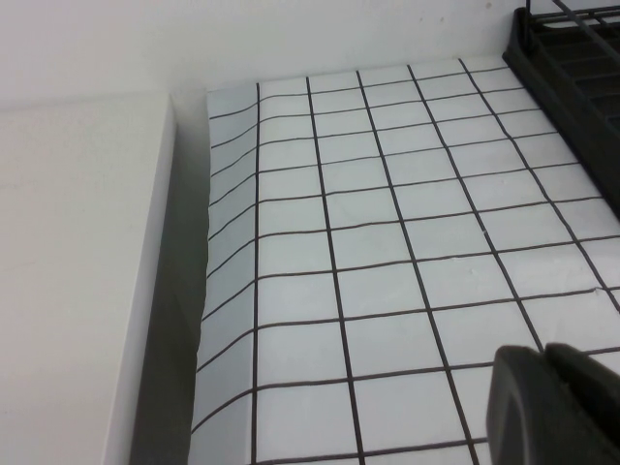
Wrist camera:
Need depth of the point at x=470, y=198 from the camera. Reply in plain English.
Maybe 51.9cm.

Give me the range from the camera to the grid-cloth table @ x=387, y=243. Reply in plain English.
The depth is 48.3cm.

What's the camera depth reading for the point at x=475, y=385? Reply in plain English.
37.4cm, roughly.

Is the white block @ x=77, y=271 less than 30cm from the camera? (Y/N)
N

How big is the depth gap between the point at x=530, y=71 and the point at x=356, y=249? Reply in plain English.
by 16.6cm

Where along the depth axis is the point at x=62, y=364, counting from the camera? Reply in plain English.
I'd estimate 41.1cm.

